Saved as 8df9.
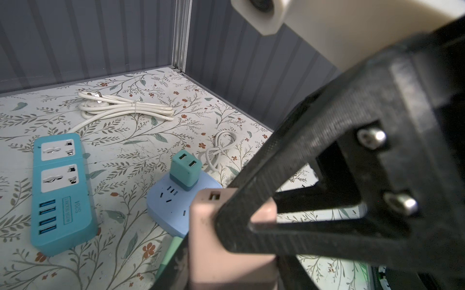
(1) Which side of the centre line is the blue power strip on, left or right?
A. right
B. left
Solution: B.
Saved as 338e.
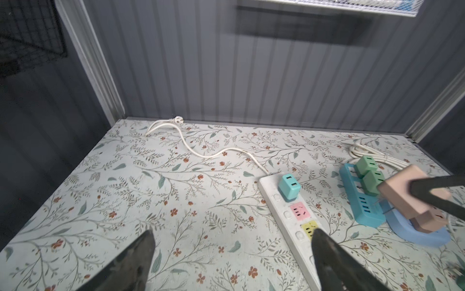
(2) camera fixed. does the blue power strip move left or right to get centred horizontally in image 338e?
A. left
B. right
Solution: A.
